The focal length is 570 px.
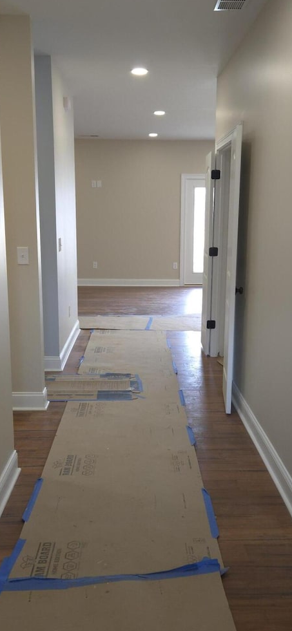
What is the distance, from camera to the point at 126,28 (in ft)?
12.5

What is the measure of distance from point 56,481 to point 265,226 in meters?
1.87

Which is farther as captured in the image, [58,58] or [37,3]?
[58,58]

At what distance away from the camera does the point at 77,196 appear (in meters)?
9.90

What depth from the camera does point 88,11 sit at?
3.52m

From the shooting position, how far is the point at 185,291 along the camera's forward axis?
9704 mm

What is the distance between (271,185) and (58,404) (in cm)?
215

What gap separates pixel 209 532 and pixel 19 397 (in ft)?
6.64

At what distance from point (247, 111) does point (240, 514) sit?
271 cm

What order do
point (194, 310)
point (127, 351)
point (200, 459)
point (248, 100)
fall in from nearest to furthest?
point (200, 459), point (248, 100), point (127, 351), point (194, 310)

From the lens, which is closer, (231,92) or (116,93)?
(231,92)

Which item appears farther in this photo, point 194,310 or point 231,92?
point 194,310

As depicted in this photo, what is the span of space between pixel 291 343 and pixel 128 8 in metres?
2.21

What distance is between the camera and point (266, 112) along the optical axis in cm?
342

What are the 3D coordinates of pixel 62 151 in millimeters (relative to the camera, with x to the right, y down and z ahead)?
(-740, -1460, 5187)

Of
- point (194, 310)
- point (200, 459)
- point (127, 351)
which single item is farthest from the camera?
point (194, 310)

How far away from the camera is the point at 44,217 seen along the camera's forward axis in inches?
185

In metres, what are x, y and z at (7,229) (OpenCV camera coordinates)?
(-0.91, -0.56, 3.82)

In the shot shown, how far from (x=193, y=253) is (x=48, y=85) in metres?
5.95

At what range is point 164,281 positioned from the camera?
10.3 meters

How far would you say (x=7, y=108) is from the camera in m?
3.74

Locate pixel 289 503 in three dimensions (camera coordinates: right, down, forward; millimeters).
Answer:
(692, 908, 2735)

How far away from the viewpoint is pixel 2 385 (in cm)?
282
